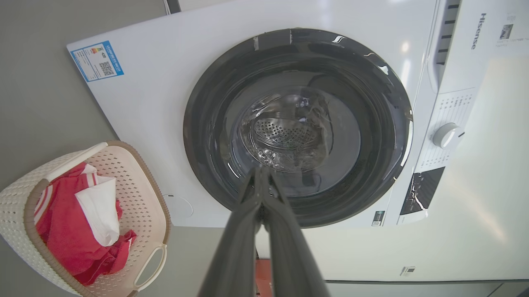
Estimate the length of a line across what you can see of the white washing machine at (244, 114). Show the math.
Real span ≈ 89.2 cm
Edge pixels: (105, 114), (468, 114)
Apparent span = 468 - 105 = 363 px
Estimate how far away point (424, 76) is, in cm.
40.6
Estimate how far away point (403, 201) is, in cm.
59.4
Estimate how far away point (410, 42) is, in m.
0.375
